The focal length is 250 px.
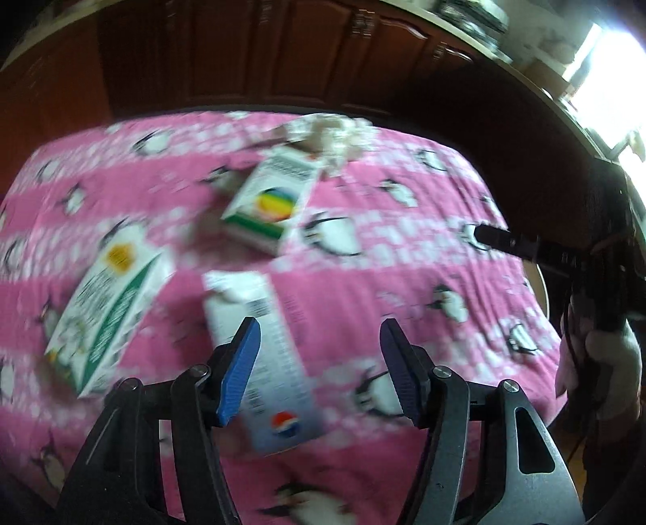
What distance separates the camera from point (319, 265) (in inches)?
8.18

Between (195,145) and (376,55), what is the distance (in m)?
1.127

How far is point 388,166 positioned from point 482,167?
127.2 centimetres

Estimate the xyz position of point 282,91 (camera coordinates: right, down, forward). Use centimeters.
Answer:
(-18.3, -84.1, 98.6)

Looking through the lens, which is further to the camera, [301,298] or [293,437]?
[301,298]

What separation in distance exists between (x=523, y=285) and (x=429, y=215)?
0.175 meters

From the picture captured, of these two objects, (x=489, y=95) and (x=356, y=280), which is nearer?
(x=356, y=280)

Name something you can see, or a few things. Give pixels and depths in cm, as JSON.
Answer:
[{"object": "green-and-white box", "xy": [108, 314], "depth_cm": 11.3}, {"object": "rainbow disc", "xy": [270, 202], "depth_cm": 19.0}]

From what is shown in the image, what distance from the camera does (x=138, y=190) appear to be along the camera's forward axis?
195 millimetres

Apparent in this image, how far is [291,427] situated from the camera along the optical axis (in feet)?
0.419

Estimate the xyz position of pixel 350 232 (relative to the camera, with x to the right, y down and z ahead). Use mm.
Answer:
(28, -31, 231)

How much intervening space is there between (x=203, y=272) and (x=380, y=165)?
23.8cm

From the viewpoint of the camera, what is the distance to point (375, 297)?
8.14 inches

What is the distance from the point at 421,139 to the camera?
35.5cm

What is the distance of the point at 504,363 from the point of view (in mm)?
196

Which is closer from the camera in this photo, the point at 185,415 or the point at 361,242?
the point at 185,415

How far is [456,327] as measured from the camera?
0.690 ft

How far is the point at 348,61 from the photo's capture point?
877mm
